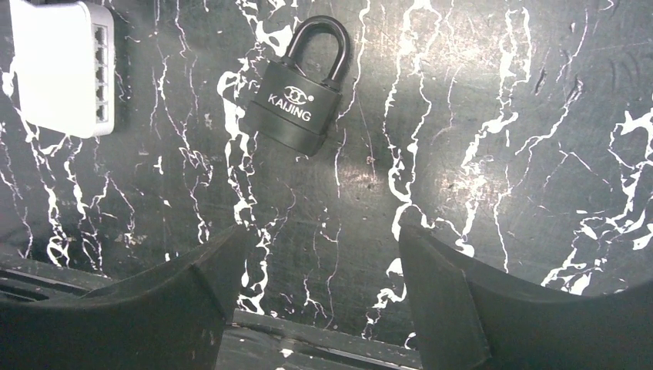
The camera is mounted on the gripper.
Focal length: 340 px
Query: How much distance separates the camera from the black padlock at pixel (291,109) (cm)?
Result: 22.5 cm
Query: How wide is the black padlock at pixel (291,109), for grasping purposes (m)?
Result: 0.053 m
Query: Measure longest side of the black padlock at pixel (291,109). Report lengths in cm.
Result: 8.9 cm
